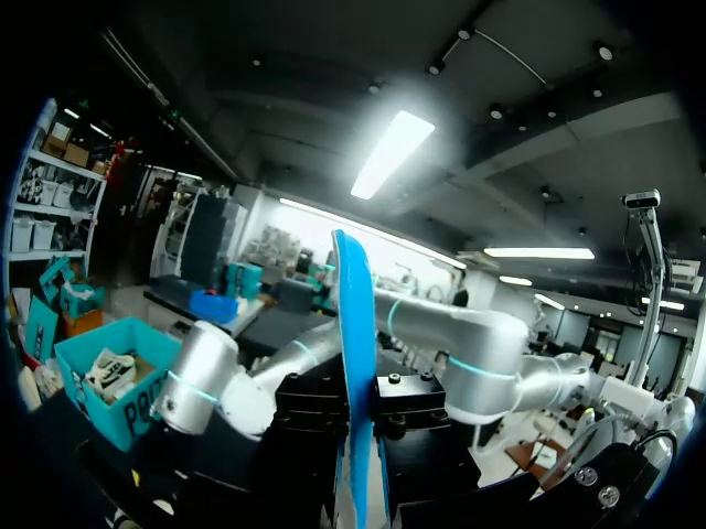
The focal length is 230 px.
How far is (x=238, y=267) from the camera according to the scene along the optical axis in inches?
73.65

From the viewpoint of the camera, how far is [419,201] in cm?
457.7

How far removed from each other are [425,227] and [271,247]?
14.604ft

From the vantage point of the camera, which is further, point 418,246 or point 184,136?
point 418,246

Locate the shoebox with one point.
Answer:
[105,380]

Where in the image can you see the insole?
[351, 299]

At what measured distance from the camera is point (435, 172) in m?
3.636

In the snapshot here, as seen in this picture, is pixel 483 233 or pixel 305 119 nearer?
pixel 305 119

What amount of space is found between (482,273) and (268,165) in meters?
7.218

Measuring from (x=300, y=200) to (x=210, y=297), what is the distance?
537.0 cm

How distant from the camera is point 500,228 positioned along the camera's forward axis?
15.477ft

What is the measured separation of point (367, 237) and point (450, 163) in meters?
3.755

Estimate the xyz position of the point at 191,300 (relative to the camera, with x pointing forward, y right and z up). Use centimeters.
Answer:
(126.7, -117.2, -18.5)

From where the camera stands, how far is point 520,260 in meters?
5.244

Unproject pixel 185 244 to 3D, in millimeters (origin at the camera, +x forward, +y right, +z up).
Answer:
(1578, -1535, 252)

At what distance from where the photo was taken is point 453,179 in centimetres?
310.4

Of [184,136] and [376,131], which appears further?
[184,136]

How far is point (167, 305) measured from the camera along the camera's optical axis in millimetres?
1152

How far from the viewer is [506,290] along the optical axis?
248.22 inches
